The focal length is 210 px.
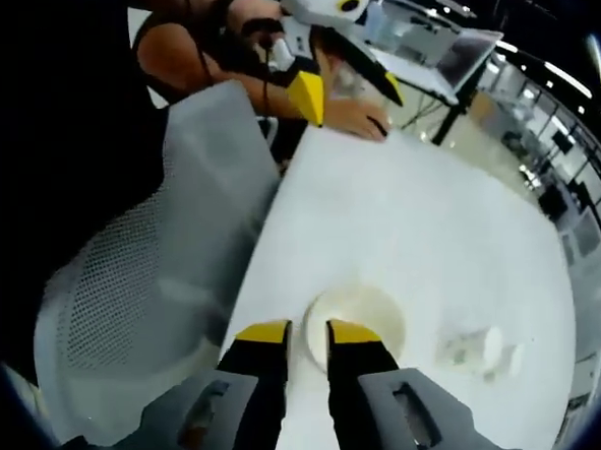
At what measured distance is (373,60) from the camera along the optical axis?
0.20 m

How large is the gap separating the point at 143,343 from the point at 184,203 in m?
0.15

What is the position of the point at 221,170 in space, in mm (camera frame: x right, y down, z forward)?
(-91, -63, 230)

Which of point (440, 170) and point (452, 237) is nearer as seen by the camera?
point (452, 237)

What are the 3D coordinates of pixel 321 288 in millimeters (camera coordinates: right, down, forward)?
(25, 75, 245)

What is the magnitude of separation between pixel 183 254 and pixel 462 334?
38.1cm

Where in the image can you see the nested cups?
[488, 350]

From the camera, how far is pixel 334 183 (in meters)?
0.34

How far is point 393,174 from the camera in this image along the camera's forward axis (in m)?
0.38

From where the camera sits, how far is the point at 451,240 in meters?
0.31

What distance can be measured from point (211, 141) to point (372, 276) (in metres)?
0.25

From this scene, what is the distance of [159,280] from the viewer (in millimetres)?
173

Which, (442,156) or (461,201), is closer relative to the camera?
(461,201)

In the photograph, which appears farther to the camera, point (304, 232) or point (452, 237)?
point (452, 237)

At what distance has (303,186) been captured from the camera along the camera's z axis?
1.074ft

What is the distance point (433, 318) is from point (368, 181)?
245 mm

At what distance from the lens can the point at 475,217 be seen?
1.166 feet

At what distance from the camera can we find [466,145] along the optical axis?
2373 millimetres
